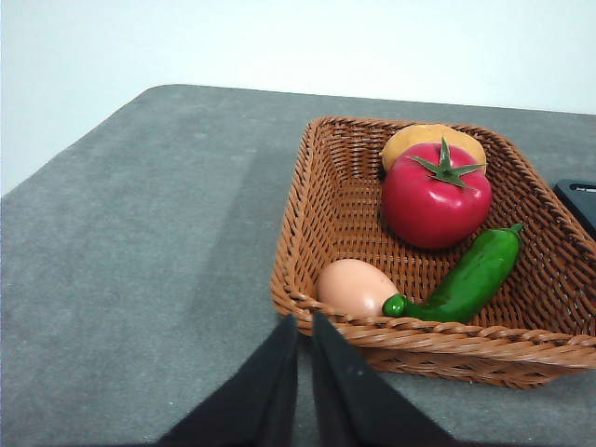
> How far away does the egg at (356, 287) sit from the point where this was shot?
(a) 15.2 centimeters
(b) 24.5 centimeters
(b)
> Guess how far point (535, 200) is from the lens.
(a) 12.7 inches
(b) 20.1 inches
(a)
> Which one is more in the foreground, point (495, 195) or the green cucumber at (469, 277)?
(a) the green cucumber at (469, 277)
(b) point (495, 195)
(a)
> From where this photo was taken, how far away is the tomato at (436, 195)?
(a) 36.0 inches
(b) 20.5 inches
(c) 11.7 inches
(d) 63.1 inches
(c)
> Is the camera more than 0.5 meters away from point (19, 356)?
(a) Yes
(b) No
(b)
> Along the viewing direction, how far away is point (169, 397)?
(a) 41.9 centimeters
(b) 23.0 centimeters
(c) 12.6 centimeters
(b)
